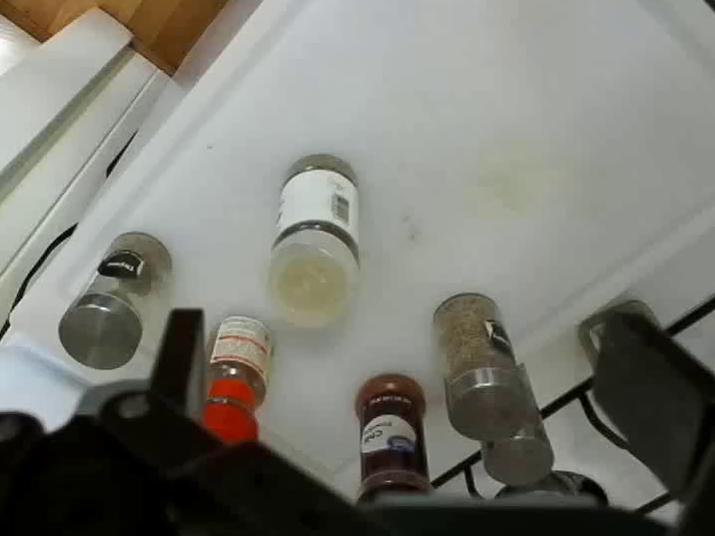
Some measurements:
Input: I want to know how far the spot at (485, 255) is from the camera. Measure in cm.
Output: 46.7
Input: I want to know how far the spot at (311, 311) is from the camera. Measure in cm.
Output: 34.9
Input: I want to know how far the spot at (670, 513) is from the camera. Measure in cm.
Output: 61.4
